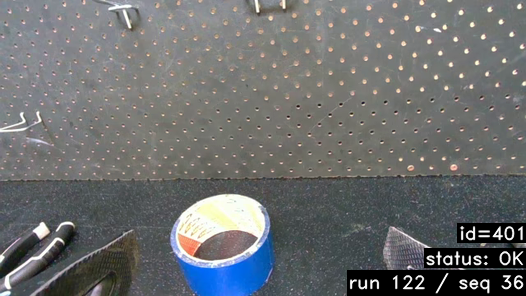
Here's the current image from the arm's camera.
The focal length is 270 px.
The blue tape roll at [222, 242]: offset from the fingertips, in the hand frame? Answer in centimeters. 4.5 cm to the left, 15.3 cm down, 13.5 cm forward
